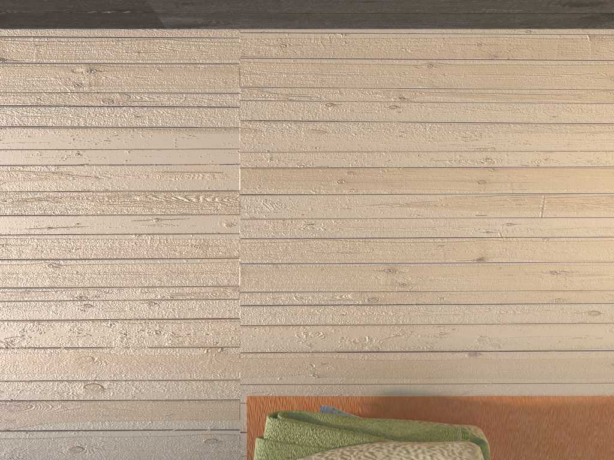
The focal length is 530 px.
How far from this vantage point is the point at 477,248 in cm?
91

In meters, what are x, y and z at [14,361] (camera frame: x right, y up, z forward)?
(-0.50, -0.23, 0.91)

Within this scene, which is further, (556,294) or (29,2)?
(556,294)

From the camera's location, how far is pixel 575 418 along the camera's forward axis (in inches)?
35.7

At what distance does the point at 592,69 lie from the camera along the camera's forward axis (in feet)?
2.99

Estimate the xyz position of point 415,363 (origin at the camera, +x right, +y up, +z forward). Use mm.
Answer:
(186, -228, 910)

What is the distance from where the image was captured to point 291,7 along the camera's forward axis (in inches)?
32.3

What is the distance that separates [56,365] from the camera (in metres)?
0.91

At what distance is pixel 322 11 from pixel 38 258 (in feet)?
2.06

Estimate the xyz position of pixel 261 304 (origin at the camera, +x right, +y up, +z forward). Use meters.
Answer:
(-0.08, -0.13, 0.91)

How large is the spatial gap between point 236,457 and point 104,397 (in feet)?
0.81

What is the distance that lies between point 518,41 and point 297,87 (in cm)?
39

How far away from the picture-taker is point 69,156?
2.99ft

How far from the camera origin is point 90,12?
84 centimetres

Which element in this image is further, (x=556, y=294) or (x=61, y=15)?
(x=556, y=294)

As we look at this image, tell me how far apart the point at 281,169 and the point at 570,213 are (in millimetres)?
501

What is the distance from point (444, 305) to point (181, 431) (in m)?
0.50

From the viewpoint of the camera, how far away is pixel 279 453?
2.60ft

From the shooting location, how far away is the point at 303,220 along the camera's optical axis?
0.91 m

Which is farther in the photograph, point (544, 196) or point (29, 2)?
point (544, 196)

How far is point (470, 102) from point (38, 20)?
73cm
